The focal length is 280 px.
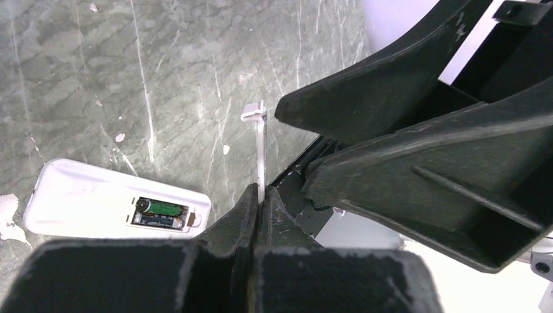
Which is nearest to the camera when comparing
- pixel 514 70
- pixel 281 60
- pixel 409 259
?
pixel 409 259

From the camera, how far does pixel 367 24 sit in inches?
22.07

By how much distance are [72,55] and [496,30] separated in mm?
258

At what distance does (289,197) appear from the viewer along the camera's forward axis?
383mm

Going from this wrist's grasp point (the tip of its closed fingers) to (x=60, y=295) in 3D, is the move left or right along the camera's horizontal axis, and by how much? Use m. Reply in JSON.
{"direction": "left", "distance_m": 0.018}

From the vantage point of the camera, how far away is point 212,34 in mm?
280

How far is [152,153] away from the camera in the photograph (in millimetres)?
239

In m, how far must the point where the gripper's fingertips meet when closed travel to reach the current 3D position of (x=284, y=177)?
0.230

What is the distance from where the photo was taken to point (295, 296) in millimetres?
31

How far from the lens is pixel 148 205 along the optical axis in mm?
218

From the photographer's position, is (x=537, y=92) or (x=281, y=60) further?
(x=281, y=60)

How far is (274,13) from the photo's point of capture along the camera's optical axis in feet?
1.146

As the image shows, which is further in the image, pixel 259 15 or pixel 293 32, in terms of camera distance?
pixel 293 32

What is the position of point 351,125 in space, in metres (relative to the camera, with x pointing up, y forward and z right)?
(0.018, 0.153, 0.041)

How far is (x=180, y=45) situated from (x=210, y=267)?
254 millimetres

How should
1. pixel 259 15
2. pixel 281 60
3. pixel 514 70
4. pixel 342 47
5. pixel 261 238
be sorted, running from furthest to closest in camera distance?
pixel 342 47 > pixel 281 60 > pixel 259 15 > pixel 514 70 > pixel 261 238

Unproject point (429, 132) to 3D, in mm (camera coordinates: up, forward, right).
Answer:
(8, 85, 47)

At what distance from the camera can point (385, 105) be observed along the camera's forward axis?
0.150 m

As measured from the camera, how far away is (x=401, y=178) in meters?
0.090

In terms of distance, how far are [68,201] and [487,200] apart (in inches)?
8.65

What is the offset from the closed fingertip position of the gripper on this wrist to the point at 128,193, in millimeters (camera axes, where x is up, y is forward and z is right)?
(-8, 56, -102)

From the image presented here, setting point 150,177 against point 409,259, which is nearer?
point 409,259

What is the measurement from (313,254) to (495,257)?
0.338ft

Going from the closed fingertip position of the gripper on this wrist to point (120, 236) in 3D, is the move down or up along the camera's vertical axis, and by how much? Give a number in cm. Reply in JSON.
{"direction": "down", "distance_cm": 4.0}

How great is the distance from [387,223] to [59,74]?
22.1 cm

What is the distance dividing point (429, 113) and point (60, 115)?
233 millimetres

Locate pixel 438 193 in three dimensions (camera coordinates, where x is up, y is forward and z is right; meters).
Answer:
(-0.012, 0.096, 0.056)
